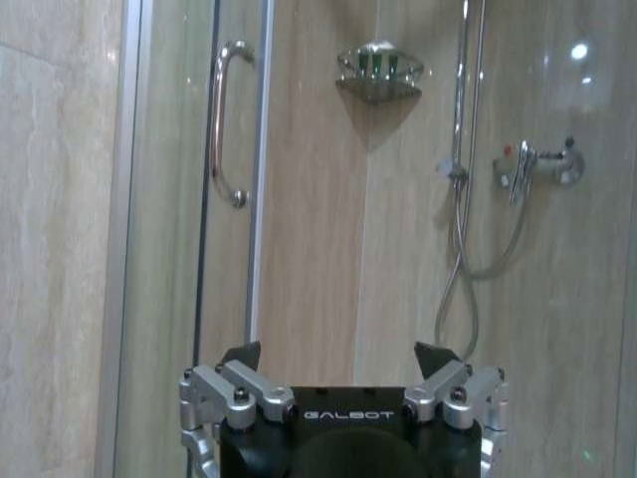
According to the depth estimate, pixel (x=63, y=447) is 65.0 centimeters from the camera.
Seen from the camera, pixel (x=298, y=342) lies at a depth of 108.0 centimeters.
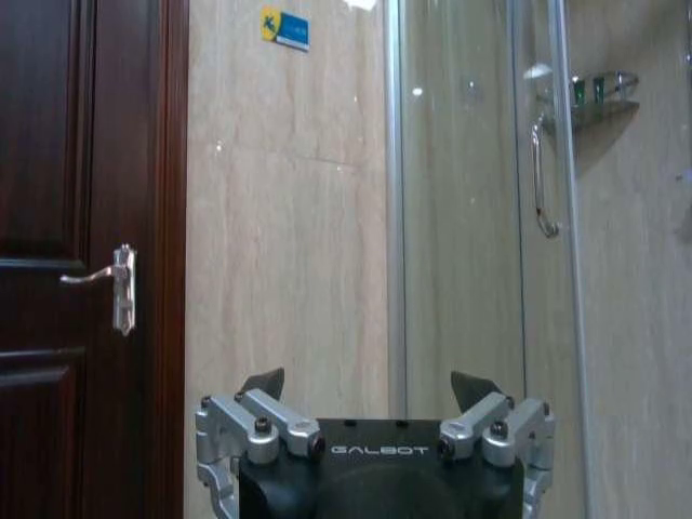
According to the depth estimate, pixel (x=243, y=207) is 79.1 centimeters from the camera.
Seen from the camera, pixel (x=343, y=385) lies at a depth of 86.7 centimeters.
